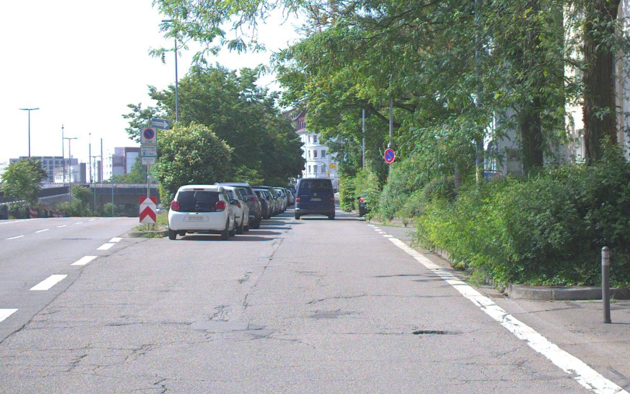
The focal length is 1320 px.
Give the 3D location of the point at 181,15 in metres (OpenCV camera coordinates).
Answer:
(-2.06, -2.79, 20.38)

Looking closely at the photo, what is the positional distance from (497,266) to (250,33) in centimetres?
738

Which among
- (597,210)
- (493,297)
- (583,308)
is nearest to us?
(583,308)

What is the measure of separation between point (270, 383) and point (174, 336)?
3.08 meters

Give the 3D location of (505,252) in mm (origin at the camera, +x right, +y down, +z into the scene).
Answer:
(2635, 770, 18220)

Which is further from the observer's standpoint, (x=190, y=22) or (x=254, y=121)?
(x=254, y=121)

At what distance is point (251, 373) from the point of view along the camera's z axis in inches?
405

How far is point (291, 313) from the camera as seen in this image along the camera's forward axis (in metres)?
15.1

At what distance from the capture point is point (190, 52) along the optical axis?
22.6m

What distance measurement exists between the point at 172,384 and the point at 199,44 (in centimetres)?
1361

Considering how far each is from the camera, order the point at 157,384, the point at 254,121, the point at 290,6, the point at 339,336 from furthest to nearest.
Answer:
the point at 254,121 → the point at 290,6 → the point at 339,336 → the point at 157,384

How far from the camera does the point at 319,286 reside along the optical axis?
1892 centimetres

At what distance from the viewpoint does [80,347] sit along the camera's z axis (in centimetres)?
1191

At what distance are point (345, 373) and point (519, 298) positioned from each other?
7199mm

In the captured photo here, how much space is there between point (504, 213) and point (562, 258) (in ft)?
3.66

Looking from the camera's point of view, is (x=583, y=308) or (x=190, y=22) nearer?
(x=583, y=308)

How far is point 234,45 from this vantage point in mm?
22913

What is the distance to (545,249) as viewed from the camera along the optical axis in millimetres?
17677

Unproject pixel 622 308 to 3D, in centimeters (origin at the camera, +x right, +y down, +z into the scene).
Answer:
(369, 132, 1573)

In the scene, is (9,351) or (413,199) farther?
(413,199)

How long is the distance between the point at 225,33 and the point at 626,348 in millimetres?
12017

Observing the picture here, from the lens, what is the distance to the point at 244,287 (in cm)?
1845

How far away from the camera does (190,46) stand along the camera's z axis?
22.6m
